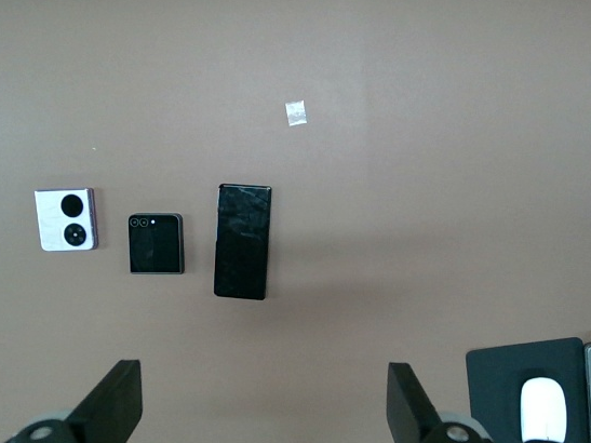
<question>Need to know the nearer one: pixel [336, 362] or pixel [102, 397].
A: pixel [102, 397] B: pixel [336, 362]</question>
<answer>A</answer>
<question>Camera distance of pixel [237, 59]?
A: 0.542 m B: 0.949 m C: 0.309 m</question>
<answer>A</answer>
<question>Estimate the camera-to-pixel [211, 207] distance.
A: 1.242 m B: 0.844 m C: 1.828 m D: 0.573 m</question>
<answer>D</answer>
